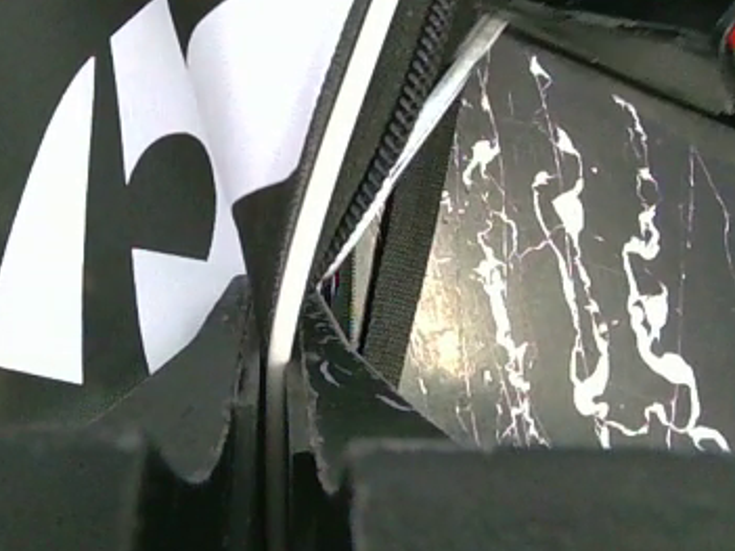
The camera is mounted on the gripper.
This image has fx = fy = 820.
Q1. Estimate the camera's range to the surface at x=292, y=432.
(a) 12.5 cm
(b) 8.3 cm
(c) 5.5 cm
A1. b

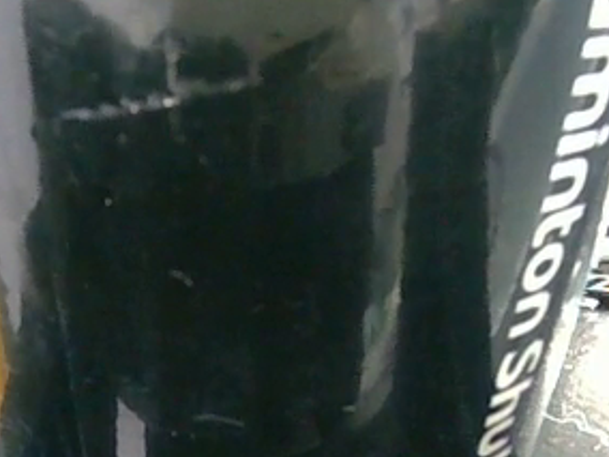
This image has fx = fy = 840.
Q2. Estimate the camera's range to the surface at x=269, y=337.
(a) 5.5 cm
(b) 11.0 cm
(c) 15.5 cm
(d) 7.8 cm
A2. d

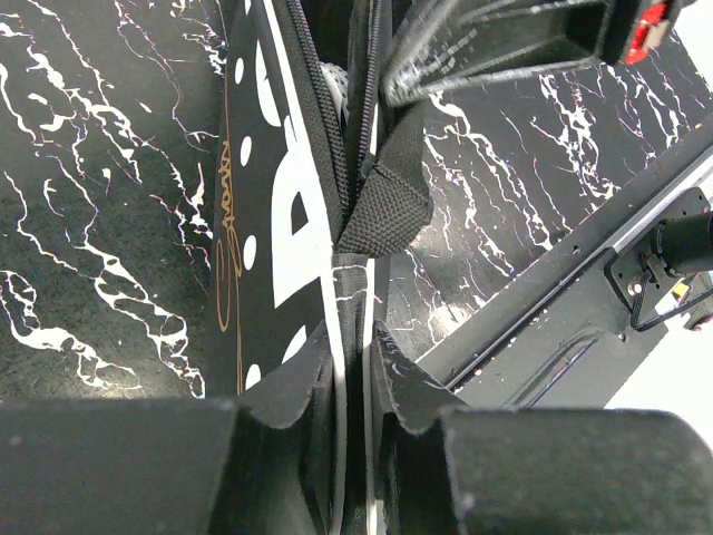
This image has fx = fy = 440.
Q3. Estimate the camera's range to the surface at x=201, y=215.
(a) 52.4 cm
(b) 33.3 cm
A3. b

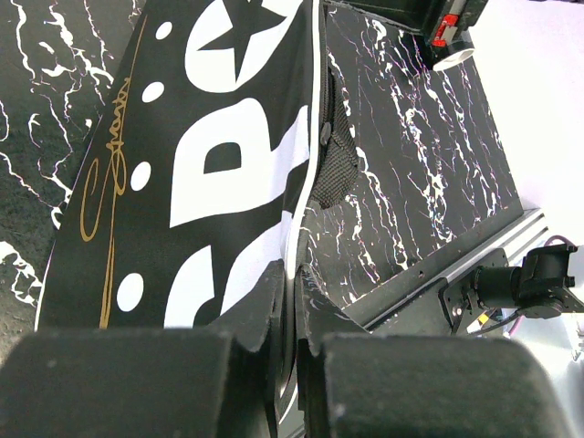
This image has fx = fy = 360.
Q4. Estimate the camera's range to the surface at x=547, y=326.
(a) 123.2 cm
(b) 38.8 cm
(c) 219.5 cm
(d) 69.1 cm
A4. d

